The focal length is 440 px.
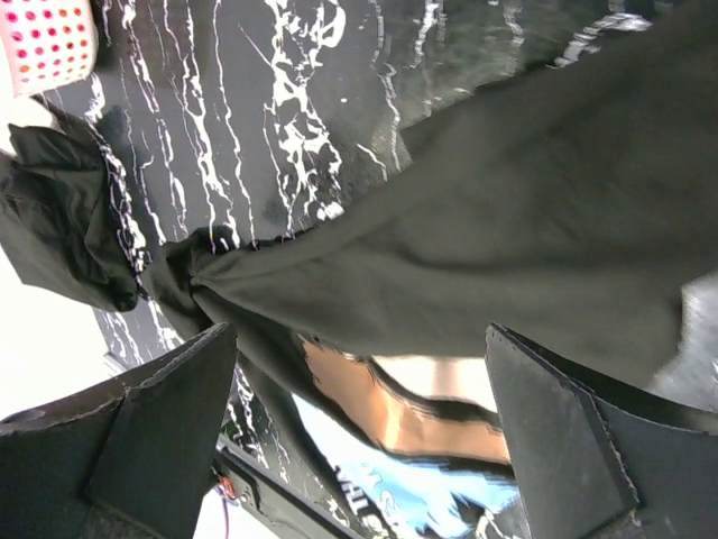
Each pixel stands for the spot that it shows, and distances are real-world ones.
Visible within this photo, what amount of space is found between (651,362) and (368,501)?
0.210 meters

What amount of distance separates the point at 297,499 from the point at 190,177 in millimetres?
412

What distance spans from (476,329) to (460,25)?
0.141 m

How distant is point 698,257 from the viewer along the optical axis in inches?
6.72

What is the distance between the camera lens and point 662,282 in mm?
177

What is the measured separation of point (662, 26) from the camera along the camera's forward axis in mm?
156

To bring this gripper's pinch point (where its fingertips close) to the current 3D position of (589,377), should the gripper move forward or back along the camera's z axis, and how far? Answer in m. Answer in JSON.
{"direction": "back", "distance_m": 0.055}

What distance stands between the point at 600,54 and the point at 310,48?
5.97 inches

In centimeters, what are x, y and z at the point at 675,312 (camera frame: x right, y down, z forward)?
(13.6, 1.7, 18.9)

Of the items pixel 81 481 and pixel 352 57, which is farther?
pixel 352 57

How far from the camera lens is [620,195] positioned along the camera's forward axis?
0.171 m

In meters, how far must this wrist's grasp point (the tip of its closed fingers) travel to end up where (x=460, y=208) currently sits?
0.083

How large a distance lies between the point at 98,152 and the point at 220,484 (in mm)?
503

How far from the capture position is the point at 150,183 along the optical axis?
16.58 inches

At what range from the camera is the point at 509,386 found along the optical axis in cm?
12.4

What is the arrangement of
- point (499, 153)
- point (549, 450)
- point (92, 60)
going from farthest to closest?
1. point (92, 60)
2. point (499, 153)
3. point (549, 450)

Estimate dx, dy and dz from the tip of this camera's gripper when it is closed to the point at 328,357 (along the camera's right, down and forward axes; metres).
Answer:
(-0.023, 0.039, 0.158)

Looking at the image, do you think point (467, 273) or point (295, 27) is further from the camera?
point (295, 27)

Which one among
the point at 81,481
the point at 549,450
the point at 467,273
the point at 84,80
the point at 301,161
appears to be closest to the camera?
the point at 81,481

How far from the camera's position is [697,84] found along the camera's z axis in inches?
6.20

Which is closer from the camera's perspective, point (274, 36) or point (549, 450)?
point (549, 450)

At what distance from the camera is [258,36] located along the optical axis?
0.266m

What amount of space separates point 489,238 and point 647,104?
78 mm

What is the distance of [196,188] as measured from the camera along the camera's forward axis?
37.7 centimetres

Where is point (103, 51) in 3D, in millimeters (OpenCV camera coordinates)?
(-221, -190, 370)

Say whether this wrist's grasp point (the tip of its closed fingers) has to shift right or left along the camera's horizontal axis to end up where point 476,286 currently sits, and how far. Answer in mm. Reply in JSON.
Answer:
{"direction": "right", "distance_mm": 55}

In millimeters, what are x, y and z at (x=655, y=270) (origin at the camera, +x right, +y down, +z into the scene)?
(117, -2, 175)
